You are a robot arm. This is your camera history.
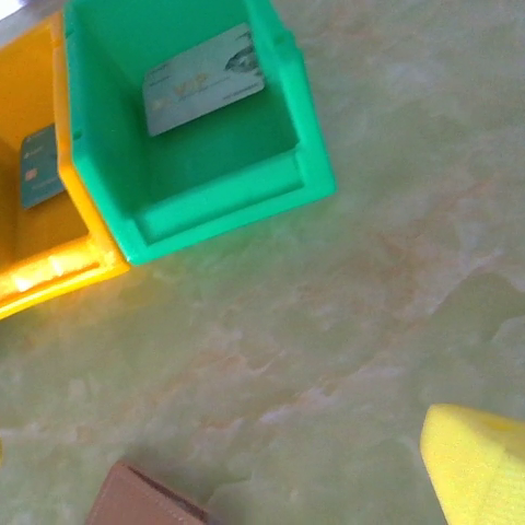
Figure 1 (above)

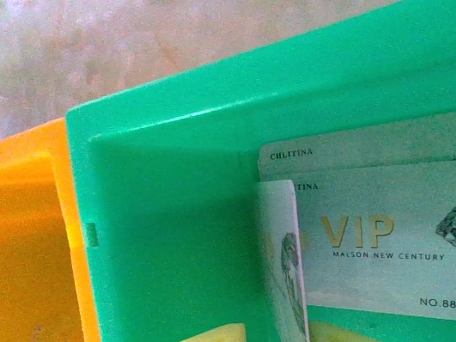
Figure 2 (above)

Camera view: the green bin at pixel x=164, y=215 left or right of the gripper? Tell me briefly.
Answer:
Left!
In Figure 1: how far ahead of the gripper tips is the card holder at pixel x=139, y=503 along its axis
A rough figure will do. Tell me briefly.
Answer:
About 79 mm along the axis.
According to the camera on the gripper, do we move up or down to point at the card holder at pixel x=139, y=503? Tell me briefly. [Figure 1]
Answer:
Looks like down.
